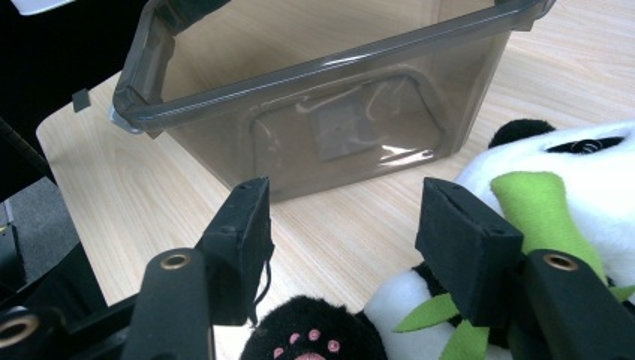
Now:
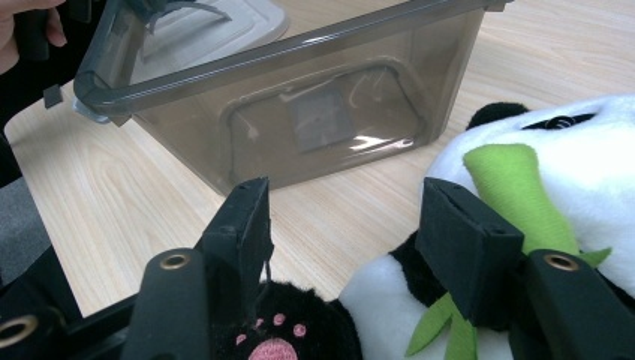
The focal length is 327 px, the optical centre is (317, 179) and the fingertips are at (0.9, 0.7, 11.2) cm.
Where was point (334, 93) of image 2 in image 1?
[355, 103]
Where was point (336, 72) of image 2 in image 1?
[355, 82]
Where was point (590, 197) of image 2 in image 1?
[618, 225]
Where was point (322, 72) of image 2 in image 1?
[340, 81]
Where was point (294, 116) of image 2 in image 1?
[315, 125]
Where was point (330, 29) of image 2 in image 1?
[358, 50]
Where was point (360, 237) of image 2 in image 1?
[380, 248]
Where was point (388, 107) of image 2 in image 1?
[409, 118]
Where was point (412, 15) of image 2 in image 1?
[438, 36]
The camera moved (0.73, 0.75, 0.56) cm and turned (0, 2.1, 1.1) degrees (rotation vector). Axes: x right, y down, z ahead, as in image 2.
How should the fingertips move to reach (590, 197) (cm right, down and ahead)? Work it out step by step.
Same point in image 1: (618, 225)
Lens distortion: small
Without the rotation = (618, 225) rotated by (0, -2.1, -1.1) degrees = (597, 218)
Shift in y = 218 - 197 = 21 px
Pixels from centre = 218 - 179 = 39 px
Depth = (focal length * move down - pixels from centre * move ahead) / shift = (327 * 0.75 - 39 * 0.56) / 21 = (245.25 - 21.84) / 21 = 223.41 / 21 = 10.6 cm
Right of the camera ≈ 9.0 cm
Down from the camera ≈ 0.6 cm
Offset = (right, down, depth) - fingertips = (9.0, 0.6, 10.6) - (0.9, 0.7, 11.2) = (8.1, -0.1, -0.6) cm
Would the fingertips close on that exact spot? no
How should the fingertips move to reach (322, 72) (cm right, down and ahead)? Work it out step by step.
Same point in image 1: (340, 81)
Lens distortion: small
Without the rotation = (340, 81) rotated by (0, -2.1, -1.1) degrees = (326, 81)
Shift in y = 81 - 72 = 9 px, too small to triangulate
Depth by eye ≈ 17.7 cm
Right of the camera = (x - centre x) * depth / focal length = (322 - 317) * 17.7 / 327 = 0.3 cm
Down from the camera = (y - centre y) * depth / focal length = (72 - 179) * 17.7 / 327 = -5.8 cm
Offset = (right, down, depth) - fingertips = (0.3, -5.8, 17.7) - (0.9, 0.7, 11.2) = (-0.6, -6.5, 6.5) cm
Would the fingertips close on that exact spot? no
